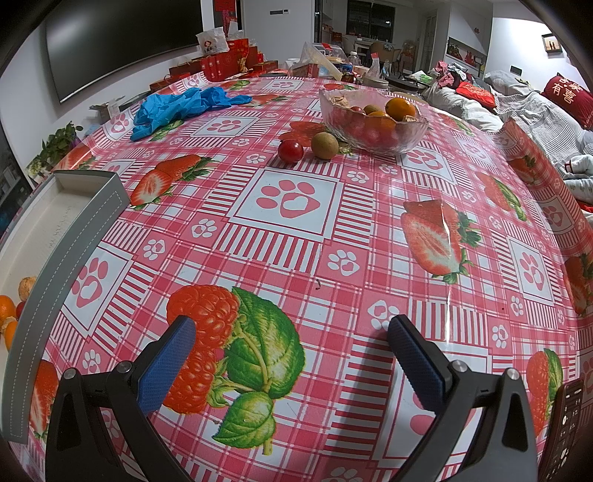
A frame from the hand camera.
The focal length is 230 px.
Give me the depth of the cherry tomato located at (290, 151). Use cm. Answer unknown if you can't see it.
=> It's about 18.6 cm away.
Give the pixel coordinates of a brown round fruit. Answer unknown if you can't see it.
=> (324, 145)
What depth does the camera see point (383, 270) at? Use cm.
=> Roughly 13.2 cm.
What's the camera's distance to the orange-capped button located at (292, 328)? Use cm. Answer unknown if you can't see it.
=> unknown
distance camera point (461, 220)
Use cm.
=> Estimated at 15.9 cm.
